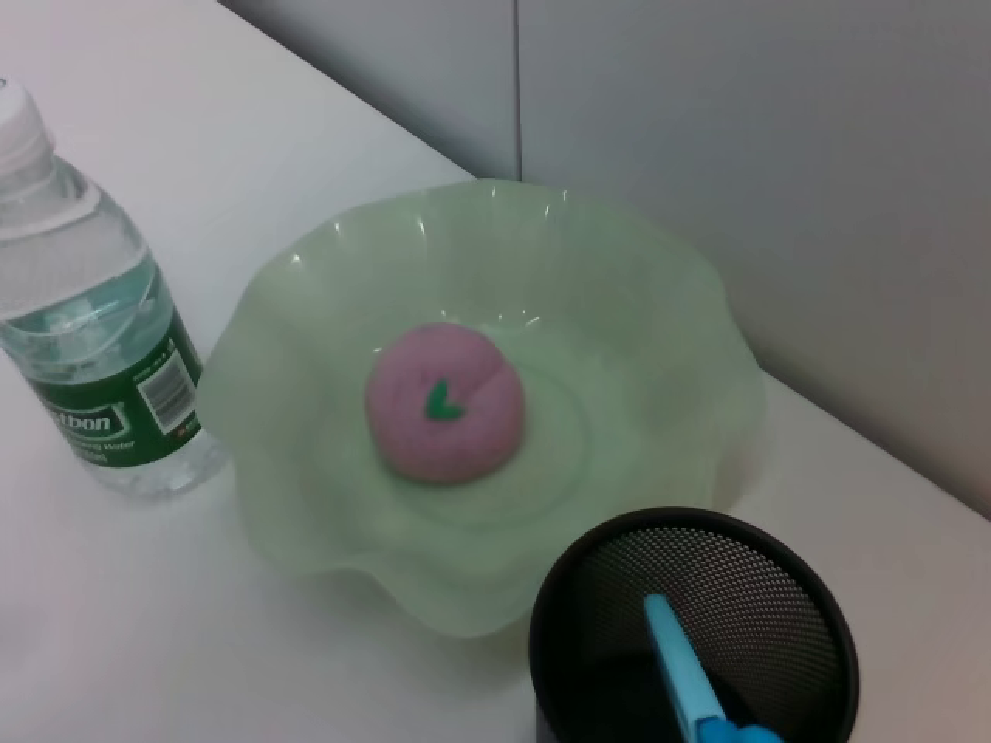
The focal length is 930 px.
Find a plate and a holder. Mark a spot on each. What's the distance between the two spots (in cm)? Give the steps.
Plate: pixel (294, 355), depth: about 40.1 cm
Holder: pixel (596, 602), depth: about 28.9 cm
Difference in the image plane: about 14.2 cm
Depth difference = 40.1 - 28.9 = 11.2 cm
Straight-line distance = sqrt(difference in the image plane^2 + depth difference^2) = sqrt(14.2^2 + 11.2^2) = 18.1 cm
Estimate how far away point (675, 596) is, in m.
0.290
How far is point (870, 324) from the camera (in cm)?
37.6
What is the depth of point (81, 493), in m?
0.399
